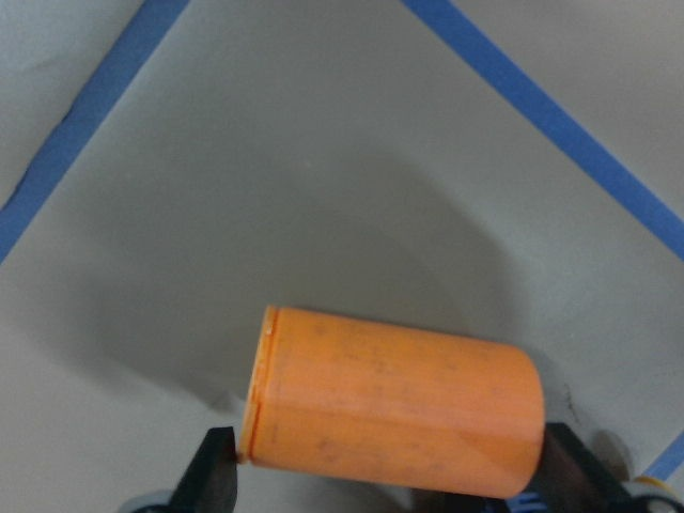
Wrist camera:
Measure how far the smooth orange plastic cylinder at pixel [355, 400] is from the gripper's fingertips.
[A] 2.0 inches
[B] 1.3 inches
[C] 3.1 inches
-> [B]
